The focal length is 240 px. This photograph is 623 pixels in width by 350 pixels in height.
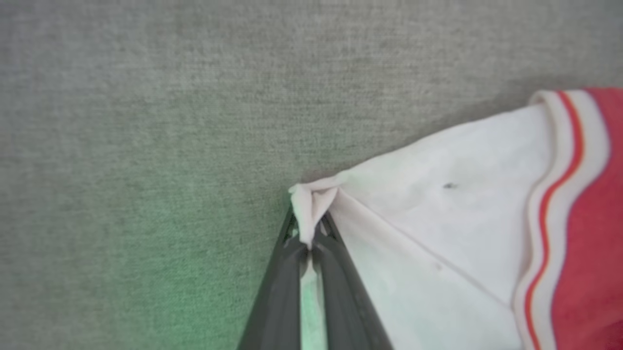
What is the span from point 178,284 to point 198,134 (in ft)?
0.175

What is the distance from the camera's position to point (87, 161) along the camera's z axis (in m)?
0.076

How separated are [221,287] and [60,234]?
0.059 metres

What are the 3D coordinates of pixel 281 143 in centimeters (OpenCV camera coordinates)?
(-0.9, -0.8, 7.9)

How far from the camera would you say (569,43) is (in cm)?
8.0

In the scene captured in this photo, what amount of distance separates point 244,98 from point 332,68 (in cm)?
3.0

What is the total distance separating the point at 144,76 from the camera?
0.244 ft

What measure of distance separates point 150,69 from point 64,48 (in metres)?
0.029

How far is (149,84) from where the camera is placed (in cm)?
7.5

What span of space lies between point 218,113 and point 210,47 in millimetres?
21

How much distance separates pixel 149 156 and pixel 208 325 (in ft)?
0.209

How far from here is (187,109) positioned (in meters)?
0.076

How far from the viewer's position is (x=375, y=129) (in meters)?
0.080

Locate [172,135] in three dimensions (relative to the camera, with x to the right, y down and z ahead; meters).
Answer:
(-0.045, -0.011, 0.077)

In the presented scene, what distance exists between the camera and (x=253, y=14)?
74 mm

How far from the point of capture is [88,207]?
3.08 inches

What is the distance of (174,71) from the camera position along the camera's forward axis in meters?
0.075

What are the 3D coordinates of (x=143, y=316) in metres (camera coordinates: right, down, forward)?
(-0.060, 0.053, 0.084)
